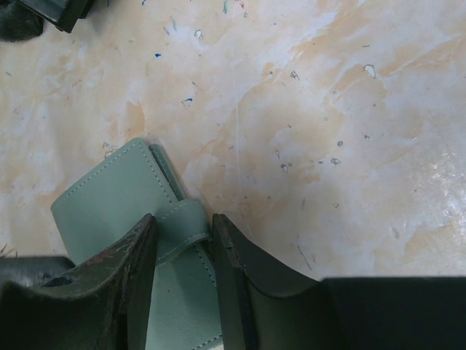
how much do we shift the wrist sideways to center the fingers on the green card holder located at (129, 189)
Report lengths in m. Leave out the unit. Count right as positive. -0.031
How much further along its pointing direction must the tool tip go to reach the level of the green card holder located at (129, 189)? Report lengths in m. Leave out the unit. 0.023
